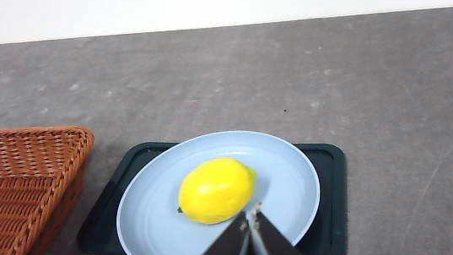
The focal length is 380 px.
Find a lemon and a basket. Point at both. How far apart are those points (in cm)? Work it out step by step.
Lemon: at (218, 189), depth ≈ 34.5 cm
Basket: at (28, 170), depth ≈ 46.9 cm
Offset in the image plane ≈ 24.3 cm
Depth offset = 46.9 − 34.5 = 12.4 cm
Straight-line distance = √(offset in the image plane² + depth offset²) = √(24.3² + 12.4²) = 27.3 cm
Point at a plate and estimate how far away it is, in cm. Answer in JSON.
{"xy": [163, 241], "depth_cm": 36.2}
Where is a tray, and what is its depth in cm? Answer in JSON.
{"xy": [322, 244], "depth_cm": 34.5}
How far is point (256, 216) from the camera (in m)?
0.12
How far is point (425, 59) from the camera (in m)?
0.56
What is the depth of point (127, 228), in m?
0.36
